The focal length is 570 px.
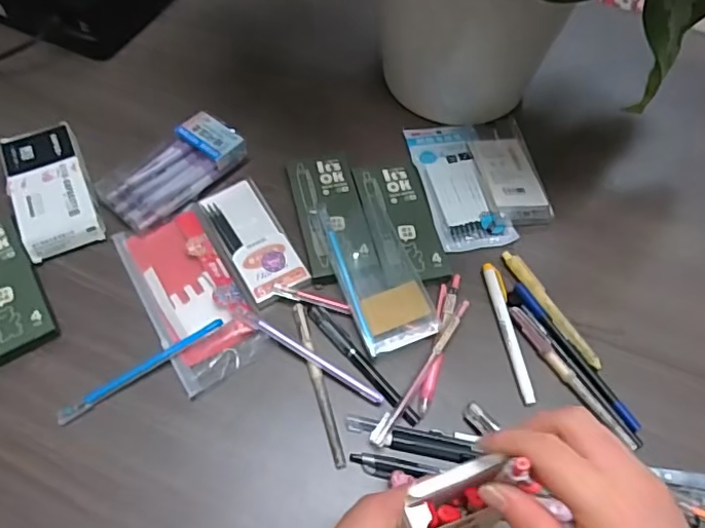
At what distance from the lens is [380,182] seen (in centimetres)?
59.9

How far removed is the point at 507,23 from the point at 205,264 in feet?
1.280

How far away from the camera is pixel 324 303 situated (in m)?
0.537

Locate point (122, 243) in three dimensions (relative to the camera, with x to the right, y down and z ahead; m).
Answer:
(-0.228, -0.020, 0.568)

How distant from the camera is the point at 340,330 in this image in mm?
525

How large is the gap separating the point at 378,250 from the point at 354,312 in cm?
7.3

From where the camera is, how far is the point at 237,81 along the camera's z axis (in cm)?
68.7

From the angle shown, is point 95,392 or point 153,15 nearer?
point 95,392

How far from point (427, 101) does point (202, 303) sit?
33.5 centimetres

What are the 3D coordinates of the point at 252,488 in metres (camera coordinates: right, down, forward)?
(-0.081, 0.182, 0.462)

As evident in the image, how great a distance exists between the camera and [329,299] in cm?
54.0

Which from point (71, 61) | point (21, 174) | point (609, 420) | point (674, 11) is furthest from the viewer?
point (71, 61)

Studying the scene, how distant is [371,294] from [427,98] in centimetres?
25.3

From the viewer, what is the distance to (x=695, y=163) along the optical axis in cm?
81.7

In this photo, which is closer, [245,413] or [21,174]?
[245,413]

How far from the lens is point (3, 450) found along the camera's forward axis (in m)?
0.468

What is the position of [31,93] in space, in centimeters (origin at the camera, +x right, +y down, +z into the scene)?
(-37.5, -19.9, 66.7)

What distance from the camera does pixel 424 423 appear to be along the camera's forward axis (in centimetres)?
49.0

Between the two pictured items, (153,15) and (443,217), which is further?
(153,15)

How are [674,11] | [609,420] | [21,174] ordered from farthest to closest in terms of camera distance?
1. [21,174]
2. [609,420]
3. [674,11]

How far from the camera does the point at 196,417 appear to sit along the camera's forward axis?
487 millimetres

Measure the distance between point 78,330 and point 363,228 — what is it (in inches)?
11.08

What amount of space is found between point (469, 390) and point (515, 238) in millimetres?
169
